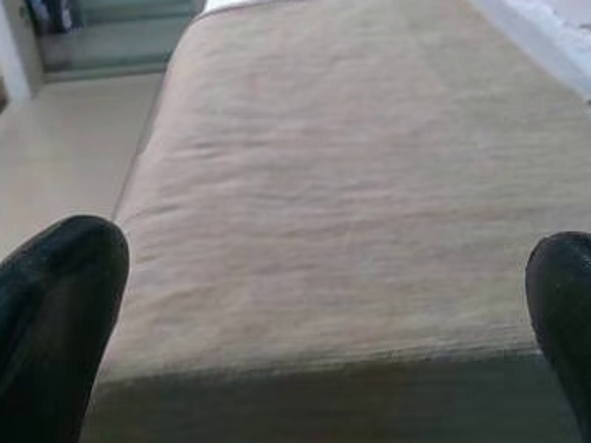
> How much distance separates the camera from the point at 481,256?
8.0 inches.
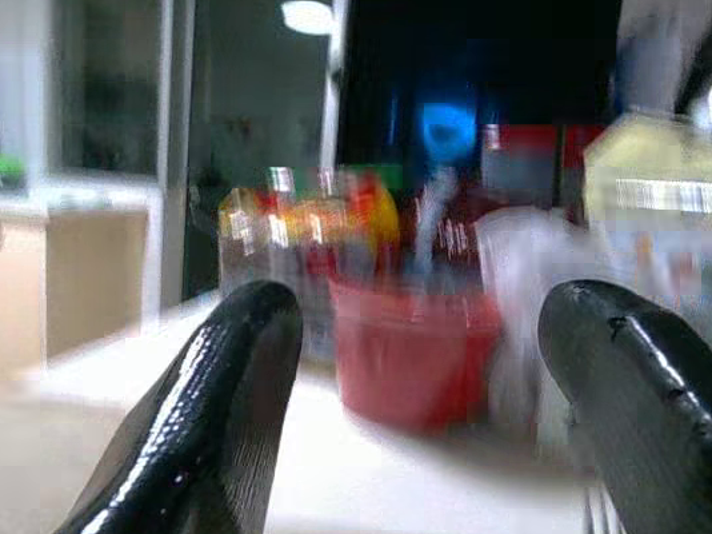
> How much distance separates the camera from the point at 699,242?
12.5 inches.
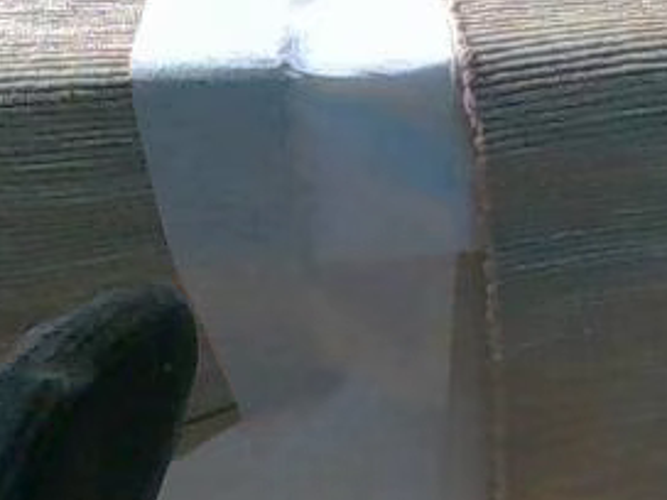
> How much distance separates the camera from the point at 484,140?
5.6 inches.
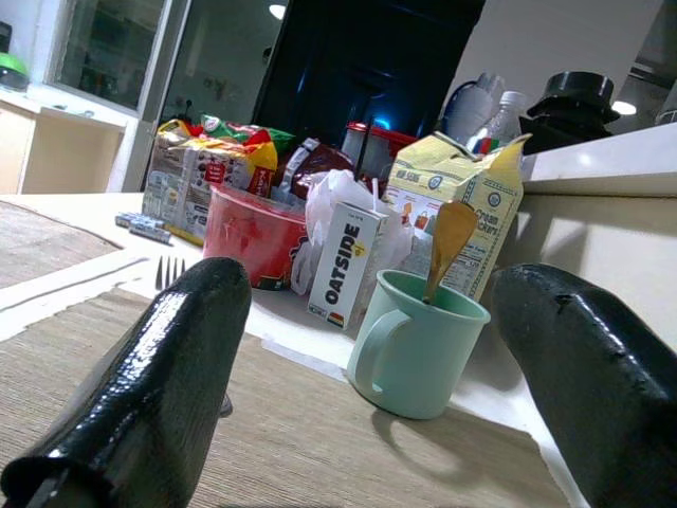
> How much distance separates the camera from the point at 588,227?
15.7 inches.
